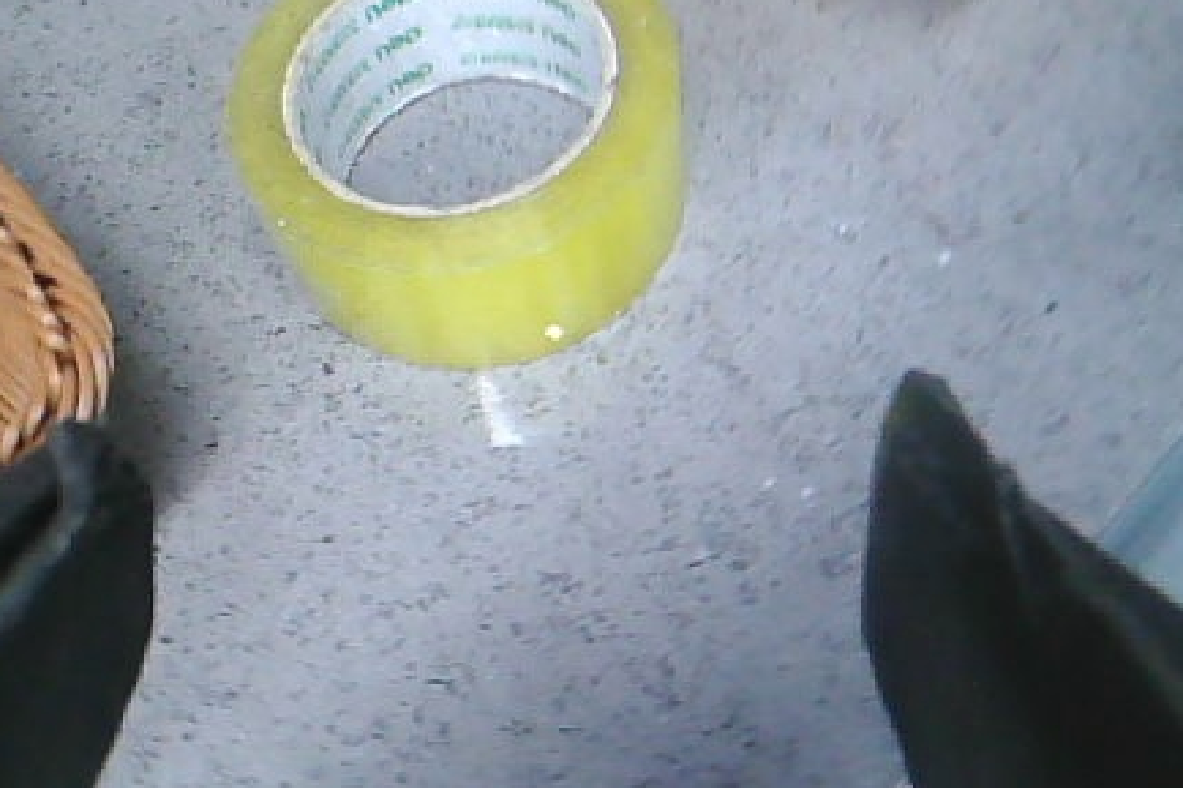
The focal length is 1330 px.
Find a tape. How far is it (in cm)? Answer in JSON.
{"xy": [437, 4], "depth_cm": 35.6}
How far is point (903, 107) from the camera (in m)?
0.355
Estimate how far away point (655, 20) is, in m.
0.323
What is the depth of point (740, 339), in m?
0.326
